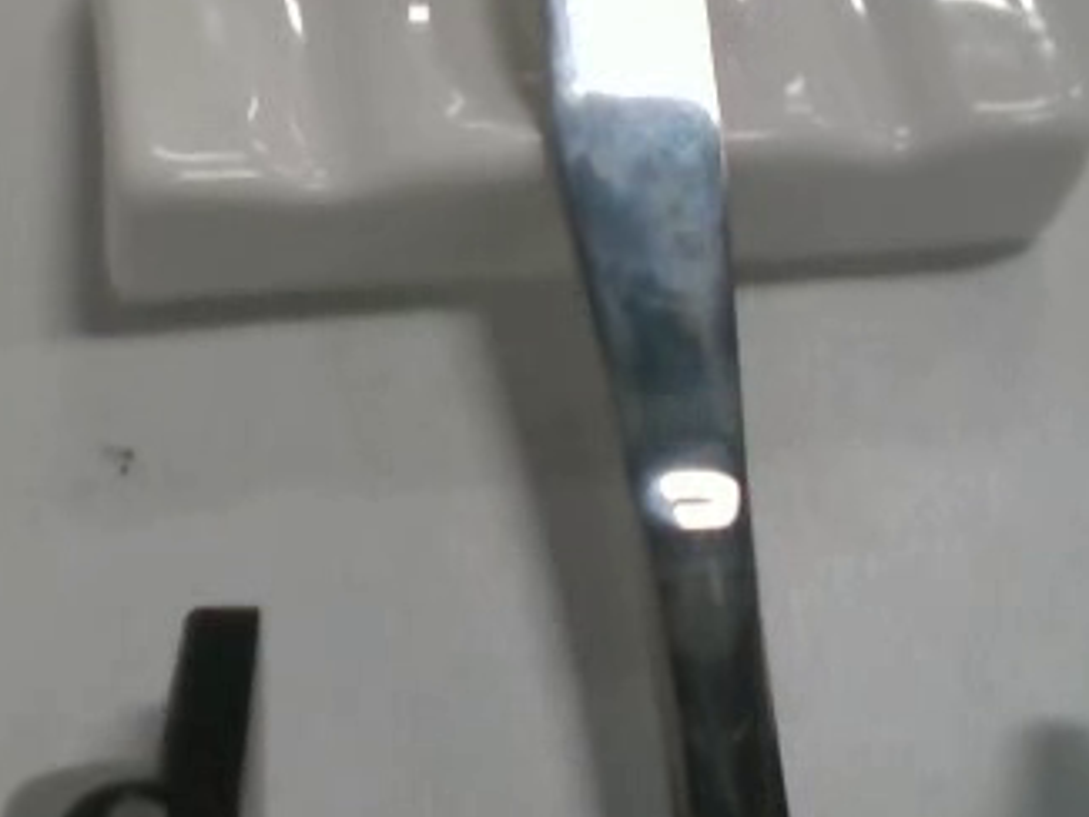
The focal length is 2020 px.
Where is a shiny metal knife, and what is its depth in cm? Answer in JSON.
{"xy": [634, 95], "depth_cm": 20.8}
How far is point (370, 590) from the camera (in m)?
0.213
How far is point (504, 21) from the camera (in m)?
0.216
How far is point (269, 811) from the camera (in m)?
0.203
